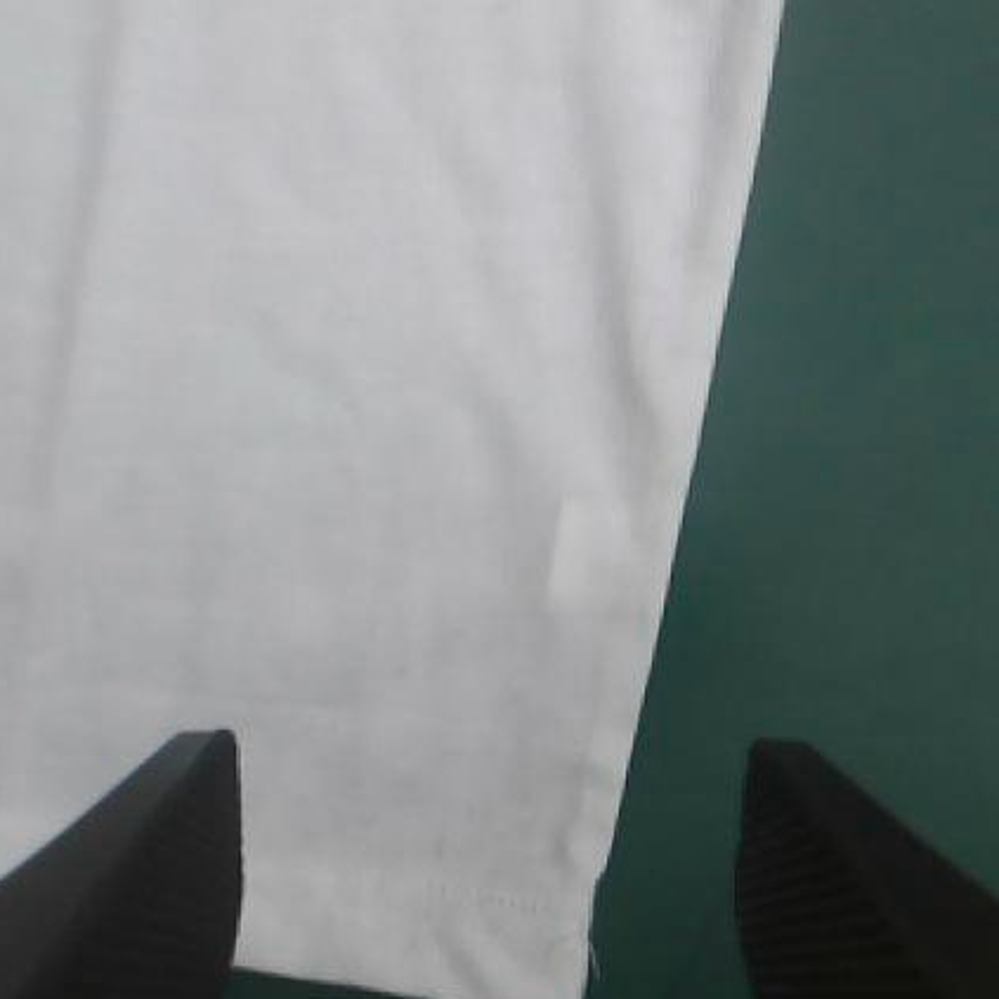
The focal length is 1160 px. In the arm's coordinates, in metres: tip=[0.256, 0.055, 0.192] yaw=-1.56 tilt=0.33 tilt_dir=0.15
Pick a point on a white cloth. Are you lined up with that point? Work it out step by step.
White cloth: at (209, 364)
Where the gripper would land: (508, 652)
Gap right in the picture ≈ -0.061 m
Gap up in the picture ≈ 0.057 m
Picture right, in the arm's axes = (cos(yaw), sin(yaw)) = (cos(-1.56), sin(-1.56)) = (0.011, -1.000)
Picture up, in the arm's axes = (-sin(yaw), cos(yaw)) = (1.000, 0.011)
Move = gap right × picture right + gap up × picture up = -0.061 × (0.011, -1.000) + 0.057 × (1.000, 0.011) = (0.056, 0.062) m
Goal = tip + move = (0.256, 0.055) + (0.056, 0.062) = (0.312, 0.117) m
Length of the move = √(0.056² + 0.062²) = 0.084 m
Lined up (within 0.02 m)? 0.084 ≥ 0.02, so no
